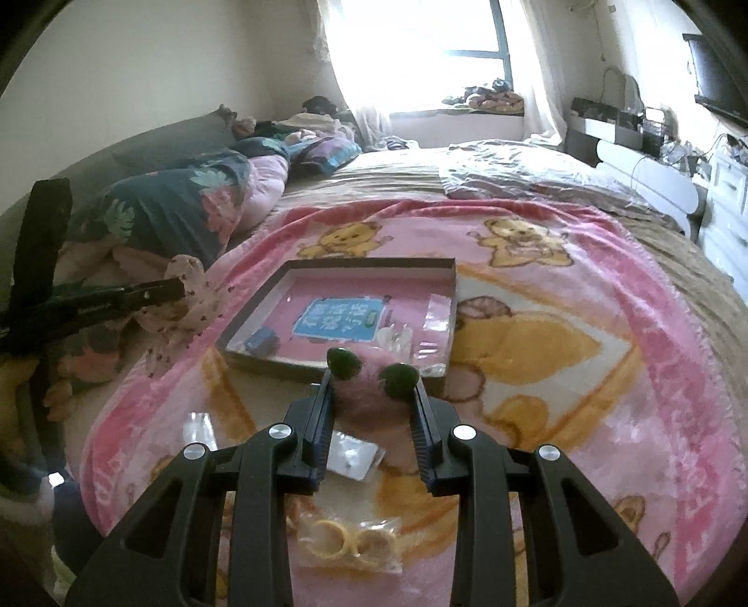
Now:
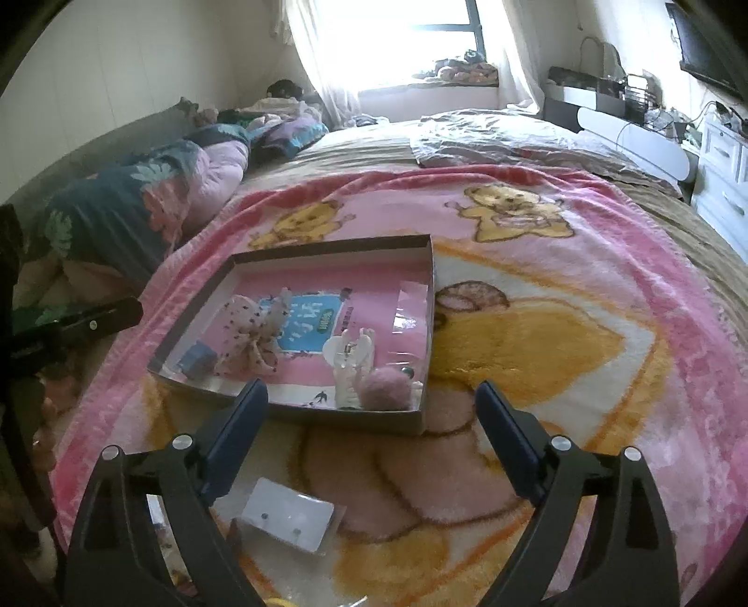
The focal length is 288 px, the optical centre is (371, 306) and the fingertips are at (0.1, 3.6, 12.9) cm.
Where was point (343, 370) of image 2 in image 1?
[391, 352]
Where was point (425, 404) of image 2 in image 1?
[447, 379]
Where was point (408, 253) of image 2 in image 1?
[436, 272]
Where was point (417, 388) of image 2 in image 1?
[441, 368]
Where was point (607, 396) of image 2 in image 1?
[583, 385]
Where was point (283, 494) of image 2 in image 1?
[339, 437]
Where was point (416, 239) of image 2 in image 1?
[443, 261]
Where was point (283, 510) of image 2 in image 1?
[338, 449]
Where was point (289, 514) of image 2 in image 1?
[343, 452]
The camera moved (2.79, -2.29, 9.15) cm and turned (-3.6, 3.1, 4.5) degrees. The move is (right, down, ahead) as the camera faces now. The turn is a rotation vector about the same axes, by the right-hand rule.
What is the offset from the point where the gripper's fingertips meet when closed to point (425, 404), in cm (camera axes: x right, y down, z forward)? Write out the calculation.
Same point in image 1: (447, 379)
Lens distortion: small
Without the rotation = (447, 379) rotated by (3.6, -3.1, -4.5) degrees = (434, 354)
Disparity in y = 354 - 404 = -50 px
Pixels from centre = 354 - 306 = 48 px
Depth = (focal length * move down - pixels from centre * move ahead) / disparity = (288 * (-2.29) - 48 * 9.15) / (-50) = (-659.52 - 439.2) / (-50) = -1098.72 / (-50) = 22.0 cm
Right of the camera ≈ 4.4 cm
Down from the camera ≈ 7.9 cm
Offset = (right, down, depth) - fingertips = (4.4, 7.9, 22.0) - (0.1, 3.6, 12.9) = (4.3, 4.3, 9.1) cm
Would closing now pinch that exact spot? no
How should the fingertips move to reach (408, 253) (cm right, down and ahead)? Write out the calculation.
Same point in image 1: (436, 272)
Lens distortion: too large to triangulate
Depth by eye ≈ 34.5 cm
Right of the camera ≈ 4.6 cm
Down from the camera ≈ -6.5 cm
Offset = (right, down, depth) - fingertips = (4.6, -6.5, 34.5) - (0.1, 3.6, 12.9) = (4.5, -10.1, 21.6) cm
Would closing now pinch that exact spot? no
